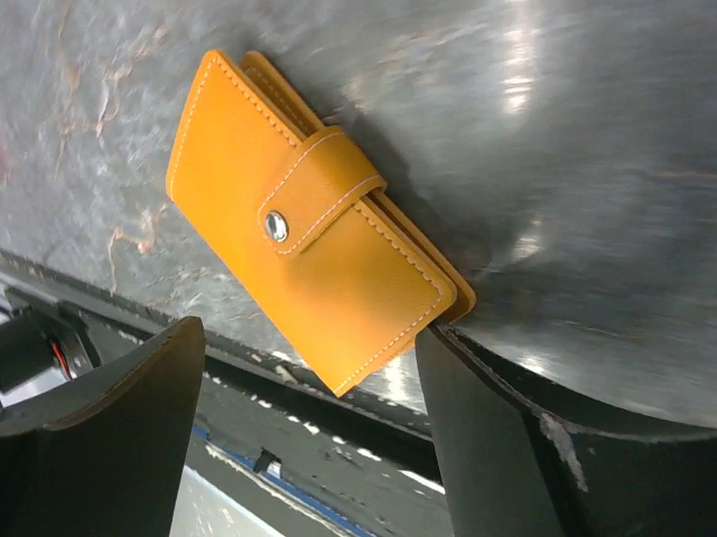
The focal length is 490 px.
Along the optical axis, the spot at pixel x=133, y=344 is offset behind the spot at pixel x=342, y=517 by 81 millimeters.
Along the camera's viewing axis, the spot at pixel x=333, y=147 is 130 millimeters out.
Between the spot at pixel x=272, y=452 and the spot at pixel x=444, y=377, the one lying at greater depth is the spot at pixel x=272, y=452.
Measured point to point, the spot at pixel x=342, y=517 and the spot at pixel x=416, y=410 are 106 millimeters apart.
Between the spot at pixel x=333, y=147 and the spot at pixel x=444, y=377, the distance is 66 millimeters.
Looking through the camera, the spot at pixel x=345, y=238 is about 138 millimeters away.
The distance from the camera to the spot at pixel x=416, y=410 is 178 millimeters.
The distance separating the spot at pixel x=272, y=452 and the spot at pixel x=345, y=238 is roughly 177 millimeters.
